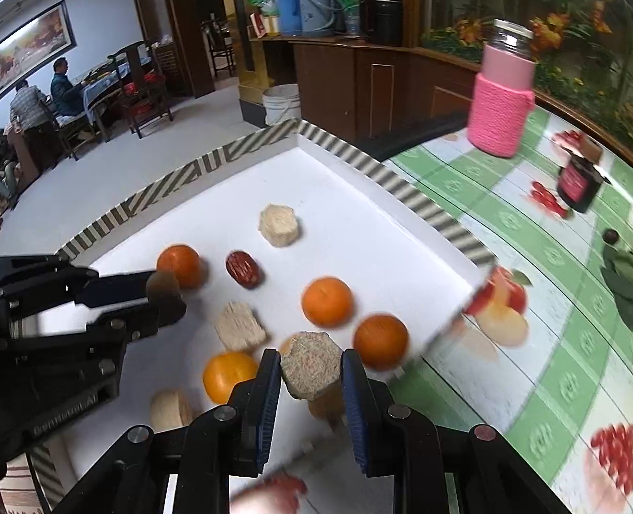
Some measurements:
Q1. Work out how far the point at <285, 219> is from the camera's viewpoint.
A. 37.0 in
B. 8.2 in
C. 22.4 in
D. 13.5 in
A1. B

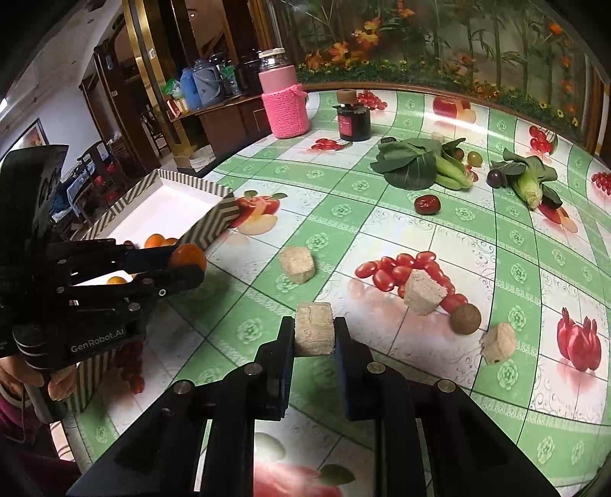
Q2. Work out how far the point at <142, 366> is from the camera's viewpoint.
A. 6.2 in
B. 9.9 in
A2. A

